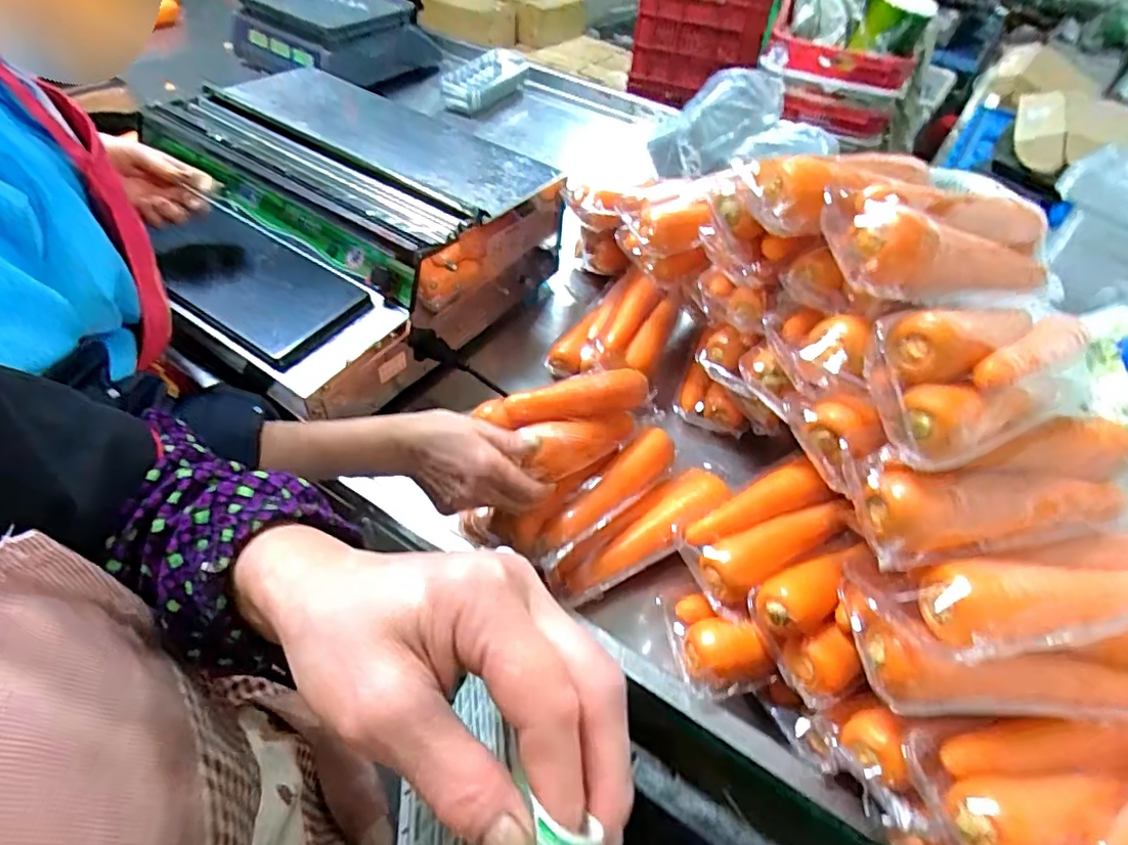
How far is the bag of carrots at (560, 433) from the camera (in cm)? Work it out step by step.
Endpoints: (481, 420), (643, 374)
Actual size ≈ 15.8 cm
Size in the image = √((643 − 481)² + (420 − 374)²) = 168 px
Focal length ≈ 580 px
Depth = focal length × actual size ÷ size in the image = 580 × 15.8 ÷ 168 = 54.5 cm
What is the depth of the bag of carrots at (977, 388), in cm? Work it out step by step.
Endpoints: (868, 388), (1089, 388)
Actual size ≈ 14.8 cm
Size in the image = 1089 − 868 = 221 px
Depth = focal length × actual size ÷ size in the image = 580 × 14.8 ÷ 221 = 38.8 cm
